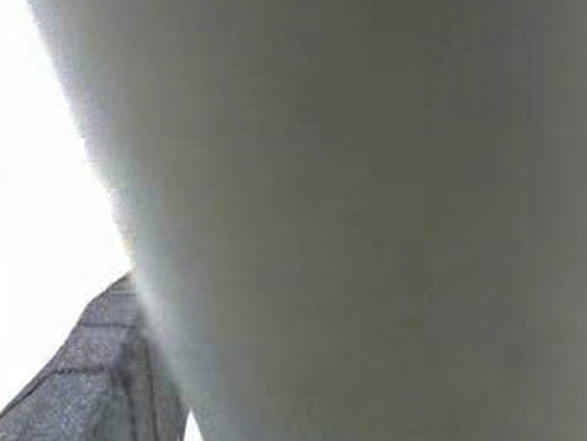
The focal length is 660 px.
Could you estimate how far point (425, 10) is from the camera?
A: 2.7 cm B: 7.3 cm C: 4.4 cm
C

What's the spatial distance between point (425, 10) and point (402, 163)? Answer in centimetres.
1.1 cm

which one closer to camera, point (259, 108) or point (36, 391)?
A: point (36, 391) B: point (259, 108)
B

